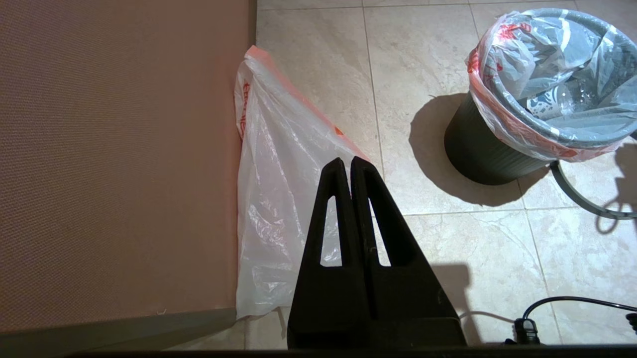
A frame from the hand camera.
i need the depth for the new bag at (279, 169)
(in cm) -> About 52.3 cm.
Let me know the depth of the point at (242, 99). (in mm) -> About 535 mm.
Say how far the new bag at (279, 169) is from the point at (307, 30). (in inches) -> About 20.8 in.
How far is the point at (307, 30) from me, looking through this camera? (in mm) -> About 879 mm.
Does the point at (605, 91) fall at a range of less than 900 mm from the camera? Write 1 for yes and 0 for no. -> 1
